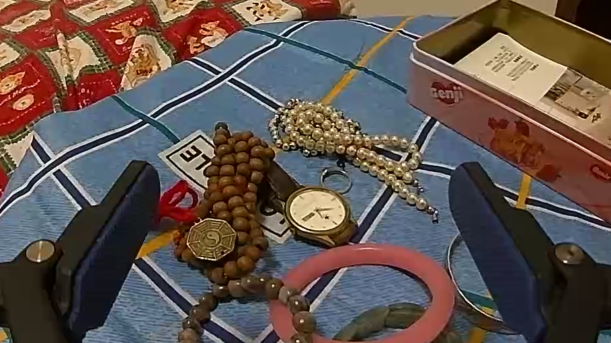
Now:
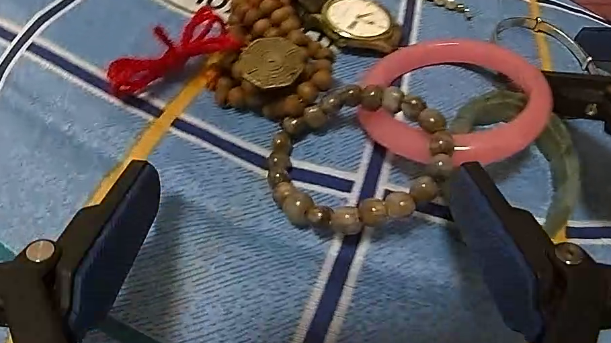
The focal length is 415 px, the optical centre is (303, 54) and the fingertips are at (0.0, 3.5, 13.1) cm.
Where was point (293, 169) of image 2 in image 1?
[209, 322]
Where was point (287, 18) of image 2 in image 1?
[240, 205]
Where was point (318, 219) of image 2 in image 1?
out of view
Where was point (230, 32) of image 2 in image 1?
[199, 205]
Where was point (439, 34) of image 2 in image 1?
[395, 235]
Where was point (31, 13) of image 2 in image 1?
[67, 145]
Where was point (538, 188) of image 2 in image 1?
out of view
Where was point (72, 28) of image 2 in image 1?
[91, 167]
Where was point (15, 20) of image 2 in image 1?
[53, 147]
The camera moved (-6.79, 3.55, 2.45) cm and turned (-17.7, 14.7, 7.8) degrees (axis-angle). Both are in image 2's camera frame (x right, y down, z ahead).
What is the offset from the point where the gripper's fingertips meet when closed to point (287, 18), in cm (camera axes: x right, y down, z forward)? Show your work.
Same point in image 1: (240, 205)
Lens distortion: small
Without the rotation = (240, 205) rotated by (17.7, -14.7, -7.8) degrees = (145, 90)
Disparity in x = 145 - 287 = -142 px
Pixels from centre = 145 - 303 = -158 px
Depth = (focal length * move right - pixels from centre * move ahead) / disparity = (415 * (-6.79) - (-158) * 2.45) / (-142) = (-2817.85 - (-387.1)) / (-142) = -2430.75 / (-142) = 17.1 cm
Right of the camera = (x - centre x) * depth / focal length = (287 - 303) * 17.1 / 415 = -0.7 cm
Down from the camera = (y - centre y) * depth / focal length = (18 - 54) * 17.1 / 415 = -1.5 cm
From the fingertips = (right, down, depth) - fingertips = (-0.7, -1.5, 17.1) - (0.0, 3.5, 13.1) = (-0.7, -5.0, 4.0) cm
If I closed now, would that point be between the fingertips? no
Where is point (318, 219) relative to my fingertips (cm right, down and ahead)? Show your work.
Same point in image 1: out of view, so can't triangulate
Depth by eye ~ 11.6 cm
Right of the camera ~ 0.5 cm
Down from the camera ~ 4.9 cm
From the fingertips = (right, down, depth) - fingertips = (0.5, 4.9, 11.6) - (0.0, 3.5, 13.1) = (0.5, 1.4, -1.5) cm
If I closed now, would that point be between the fingertips? yes
